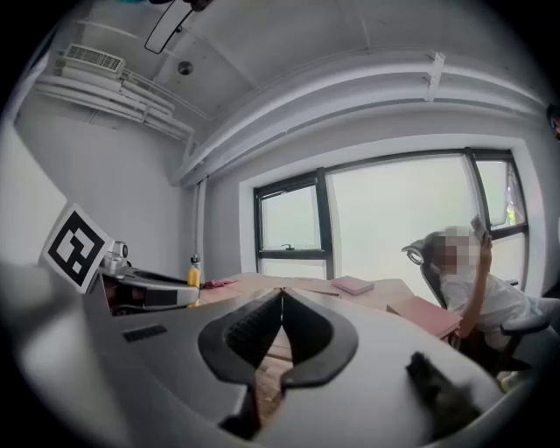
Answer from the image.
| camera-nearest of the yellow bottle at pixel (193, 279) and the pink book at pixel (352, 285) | yellow bottle |
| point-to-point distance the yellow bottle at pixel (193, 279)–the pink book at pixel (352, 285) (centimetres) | 81.0 |
